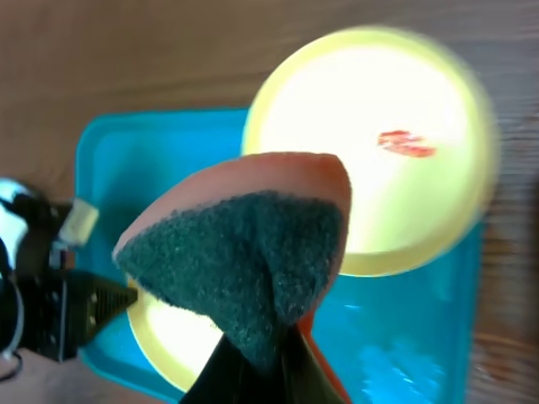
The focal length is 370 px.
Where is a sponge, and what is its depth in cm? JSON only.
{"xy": [243, 247], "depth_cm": 7.5}
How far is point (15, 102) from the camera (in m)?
0.497
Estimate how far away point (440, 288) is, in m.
0.279
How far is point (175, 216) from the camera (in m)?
0.079
